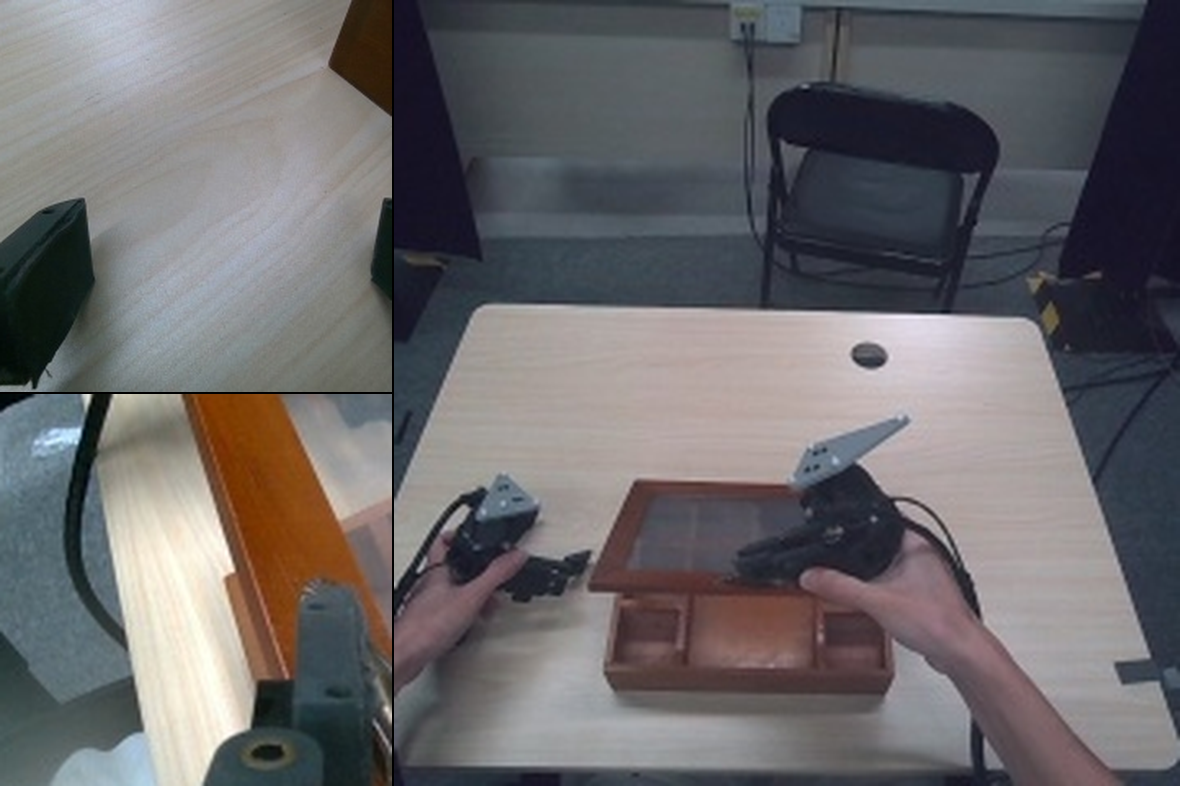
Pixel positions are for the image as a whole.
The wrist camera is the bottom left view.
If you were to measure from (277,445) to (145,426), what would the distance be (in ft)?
0.851

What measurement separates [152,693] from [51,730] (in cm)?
22.4

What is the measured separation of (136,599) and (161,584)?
0.015 m

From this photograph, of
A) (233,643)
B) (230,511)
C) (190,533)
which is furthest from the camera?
(190,533)

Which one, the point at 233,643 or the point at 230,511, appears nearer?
the point at 230,511

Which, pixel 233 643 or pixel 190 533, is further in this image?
pixel 190 533

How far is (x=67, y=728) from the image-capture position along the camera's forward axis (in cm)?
52.4

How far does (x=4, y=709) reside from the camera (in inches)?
22.70

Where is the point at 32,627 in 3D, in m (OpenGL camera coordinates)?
(-0.307, -0.074, -1.406)

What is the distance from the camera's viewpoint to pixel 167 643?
34.1 cm

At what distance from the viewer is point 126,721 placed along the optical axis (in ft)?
1.636

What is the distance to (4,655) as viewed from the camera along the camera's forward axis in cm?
54.8

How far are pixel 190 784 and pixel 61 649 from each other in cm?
107.7

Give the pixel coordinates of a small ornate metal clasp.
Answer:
[383, 706]

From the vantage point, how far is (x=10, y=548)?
61.51 inches

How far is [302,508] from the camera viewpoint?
17.8 centimetres

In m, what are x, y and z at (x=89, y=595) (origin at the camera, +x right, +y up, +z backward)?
(-0.076, -0.005, -0.531)

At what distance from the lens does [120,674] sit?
1247mm
